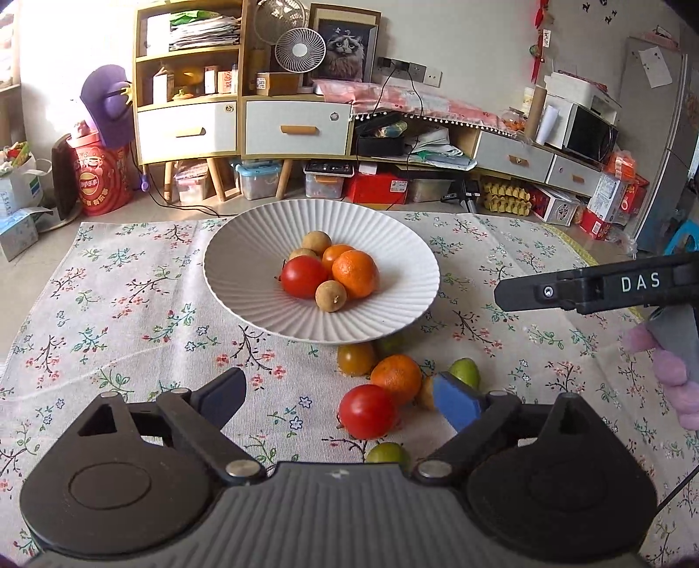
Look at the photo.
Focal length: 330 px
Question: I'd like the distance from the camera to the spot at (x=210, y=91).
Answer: I'd say 942 millimetres.

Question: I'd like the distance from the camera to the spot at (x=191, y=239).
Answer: I'd say 355 millimetres.

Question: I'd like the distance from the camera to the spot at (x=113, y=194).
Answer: I'd say 1017 millimetres.

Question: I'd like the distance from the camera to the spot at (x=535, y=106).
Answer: I'd say 1084 millimetres.

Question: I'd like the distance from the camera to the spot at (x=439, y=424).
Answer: I'd say 212 millimetres.

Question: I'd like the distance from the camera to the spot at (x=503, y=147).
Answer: I'd say 1150 millimetres.

